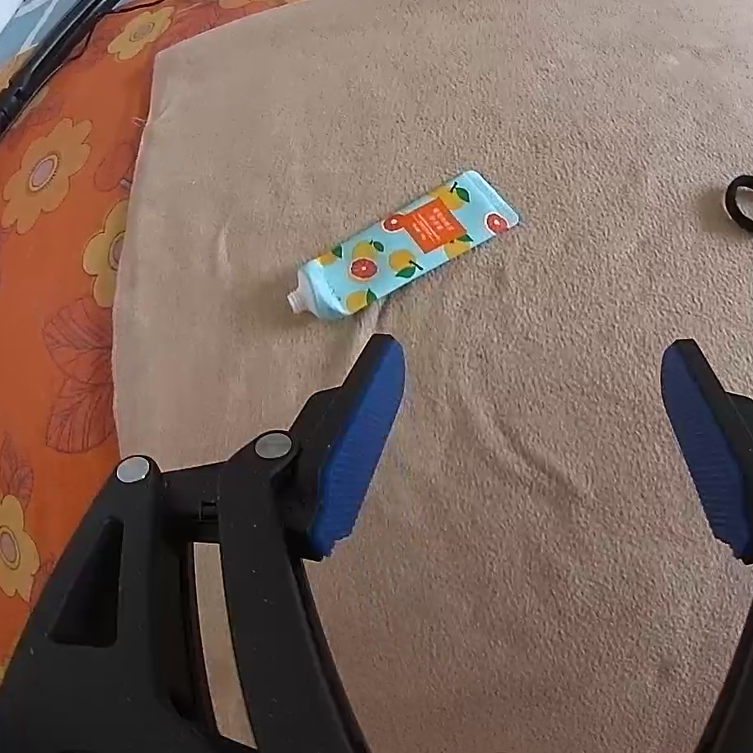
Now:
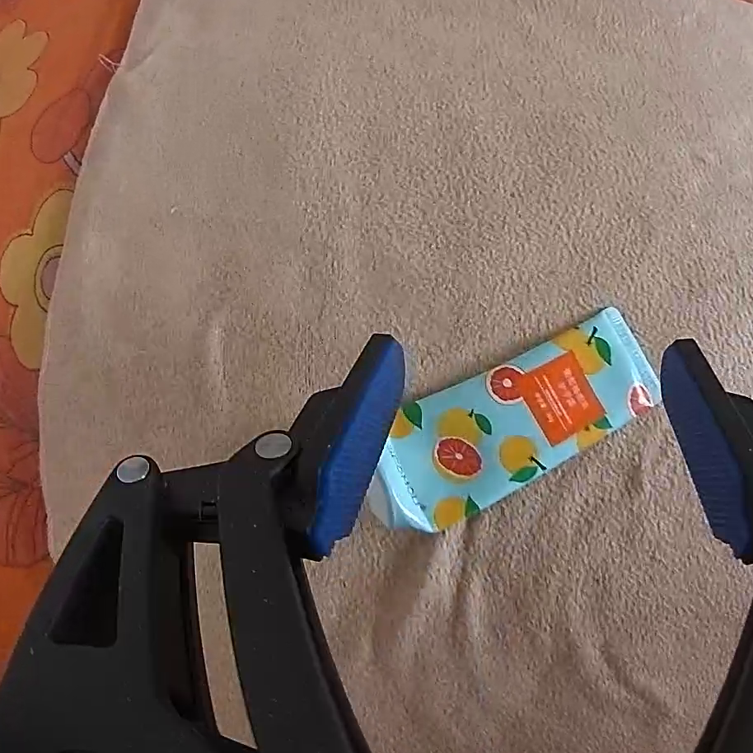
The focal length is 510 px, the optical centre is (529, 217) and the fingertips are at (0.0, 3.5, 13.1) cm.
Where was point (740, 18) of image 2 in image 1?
out of view
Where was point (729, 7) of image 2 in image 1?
out of view
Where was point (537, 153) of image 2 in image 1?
[414, 94]
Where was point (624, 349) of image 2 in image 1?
[479, 191]
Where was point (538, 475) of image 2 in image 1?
[418, 275]
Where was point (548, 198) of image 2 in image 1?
[421, 117]
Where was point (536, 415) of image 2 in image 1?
[414, 236]
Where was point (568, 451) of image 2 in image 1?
[441, 259]
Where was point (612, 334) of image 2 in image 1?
[469, 185]
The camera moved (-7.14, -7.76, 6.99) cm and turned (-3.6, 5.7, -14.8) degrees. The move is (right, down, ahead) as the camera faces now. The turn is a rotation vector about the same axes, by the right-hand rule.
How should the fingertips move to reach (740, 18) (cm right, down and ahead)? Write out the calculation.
Match in image 1: out of view, so can't triangulate
Depth by eye ≈ 27.2 cm
Right of the camera ≈ 12.7 cm
Down from the camera ≈ -12.0 cm
Offset = (right, down, depth) - fingertips = (12.7, -12.0, 27.2) - (0.0, 3.5, 13.1) = (12.7, -15.5, 14.1) cm
Is that point where the fingertips would close? no
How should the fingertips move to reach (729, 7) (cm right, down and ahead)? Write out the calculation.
Match in image 1: out of view, so can't triangulate
Depth by eye ≈ 27.2 cm
Right of the camera ≈ 12.1 cm
Down from the camera ≈ -12.6 cm
Offset = (right, down, depth) - fingertips = (12.1, -12.6, 27.2) - (0.0, 3.5, 13.1) = (12.1, -16.1, 14.1) cm
Is that point where the fingertips would close? no
